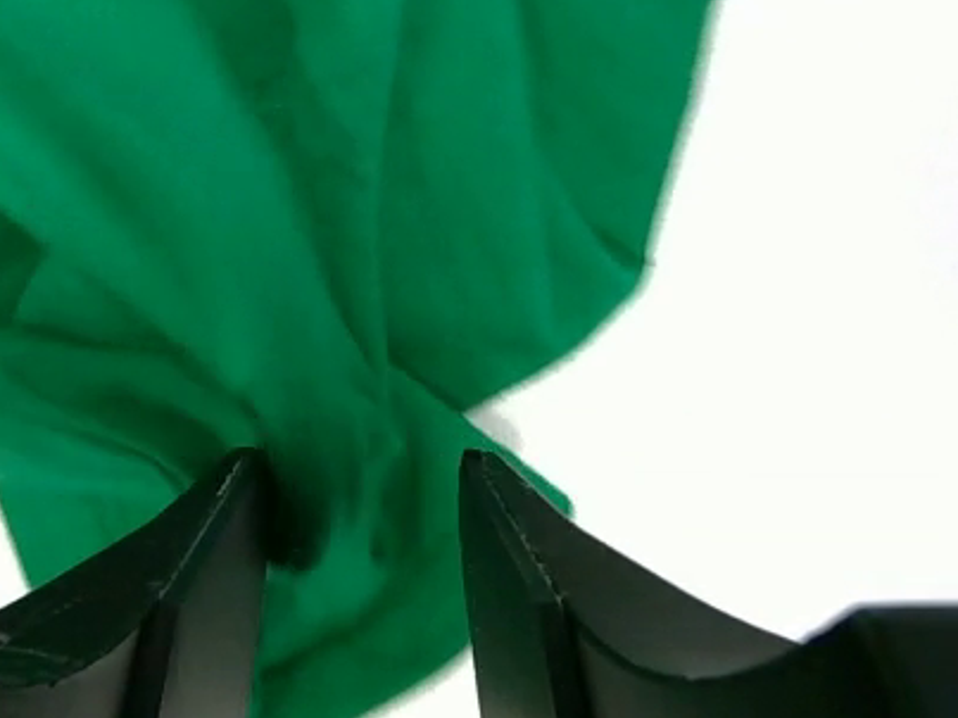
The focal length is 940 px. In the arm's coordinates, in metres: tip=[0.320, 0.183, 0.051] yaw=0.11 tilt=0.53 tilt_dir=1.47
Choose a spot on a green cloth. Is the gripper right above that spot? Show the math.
Green cloth: pixel (269, 122)
Going straight down, the gripper lands at: (352, 434)
Error right in the image ≈ -0.011 m
Error up in the image ≈ 0.052 m
Image right, in the arm's axes = (cos(yaw), sin(yaw)) = (cos(0.11), sin(0.11)) = (0.994, 0.110)
Image up, in the arm's axes = (-sin(yaw), cos(yaw)) = (-0.110, 0.994)
Move = error right × image right + error up × image up = -0.011 × (0.994, 0.110) + 0.052 × (-0.110, 0.994) = (-0.017, 0.050) m
Goal = tip + move = (0.320, 0.183) + (-0.017, 0.050) = (0.303, 0.233) m
Length of the move = √((-0.017)² + 0.050²) = 0.053 m
Lined up (within 0.02 m)? 0.053 ≥ 0.02, so no
